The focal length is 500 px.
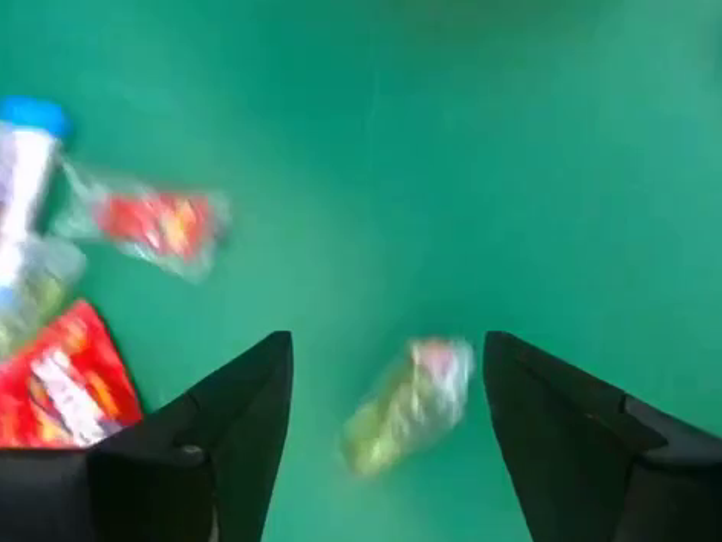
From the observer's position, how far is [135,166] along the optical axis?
0.713 feet

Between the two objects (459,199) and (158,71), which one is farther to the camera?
(158,71)

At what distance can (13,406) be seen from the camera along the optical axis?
19.4 centimetres

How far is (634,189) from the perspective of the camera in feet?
0.624

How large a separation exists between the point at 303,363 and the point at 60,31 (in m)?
0.200

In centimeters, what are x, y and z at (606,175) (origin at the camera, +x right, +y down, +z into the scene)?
(9.3, -3.6, 19.2)

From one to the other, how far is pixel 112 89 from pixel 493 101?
6.73 inches

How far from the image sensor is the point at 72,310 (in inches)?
8.29

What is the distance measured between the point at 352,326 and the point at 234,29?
0.469 feet

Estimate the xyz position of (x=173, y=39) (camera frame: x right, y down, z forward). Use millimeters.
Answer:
(-86, -107, 224)

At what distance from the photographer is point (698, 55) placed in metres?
0.194

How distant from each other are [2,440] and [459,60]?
242 mm

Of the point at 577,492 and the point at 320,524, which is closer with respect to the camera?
the point at 577,492

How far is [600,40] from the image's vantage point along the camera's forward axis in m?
0.199

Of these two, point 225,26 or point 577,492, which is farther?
point 225,26

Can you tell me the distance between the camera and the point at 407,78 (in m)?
0.207

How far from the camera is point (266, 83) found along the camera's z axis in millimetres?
215
